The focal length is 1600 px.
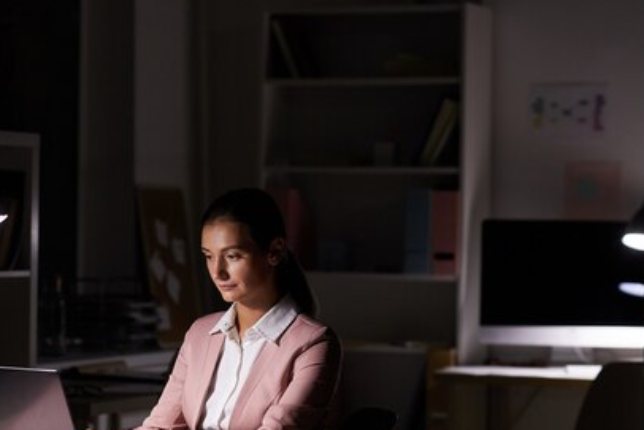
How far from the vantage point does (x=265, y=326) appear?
3.91m

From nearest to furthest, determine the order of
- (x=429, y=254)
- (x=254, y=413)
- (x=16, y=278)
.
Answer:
(x=254, y=413) → (x=16, y=278) → (x=429, y=254)

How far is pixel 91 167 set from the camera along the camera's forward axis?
266 inches

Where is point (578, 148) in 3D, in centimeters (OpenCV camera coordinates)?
(103, -27, 645)

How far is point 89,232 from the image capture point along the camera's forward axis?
6.76m

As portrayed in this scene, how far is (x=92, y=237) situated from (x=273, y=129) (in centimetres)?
89

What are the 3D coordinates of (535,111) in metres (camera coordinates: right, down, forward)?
(0.87, -0.42, 6.53)

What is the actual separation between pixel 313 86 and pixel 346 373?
1.28 m

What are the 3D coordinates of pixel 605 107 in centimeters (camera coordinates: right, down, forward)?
(113, -43, 640)

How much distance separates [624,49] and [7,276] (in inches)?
105

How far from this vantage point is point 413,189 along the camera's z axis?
661 cm

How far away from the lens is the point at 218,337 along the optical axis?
3991mm

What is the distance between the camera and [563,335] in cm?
617

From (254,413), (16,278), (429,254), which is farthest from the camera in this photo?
(429,254)

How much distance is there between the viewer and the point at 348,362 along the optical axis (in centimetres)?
646

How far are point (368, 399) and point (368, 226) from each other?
0.83m

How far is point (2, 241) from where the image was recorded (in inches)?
208

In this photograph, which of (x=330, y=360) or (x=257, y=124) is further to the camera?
(x=257, y=124)

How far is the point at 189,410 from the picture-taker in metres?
3.94

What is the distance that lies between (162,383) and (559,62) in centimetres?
226

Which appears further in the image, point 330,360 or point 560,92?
point 560,92

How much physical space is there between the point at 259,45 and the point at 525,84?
1.23m

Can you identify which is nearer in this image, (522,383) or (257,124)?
(522,383)
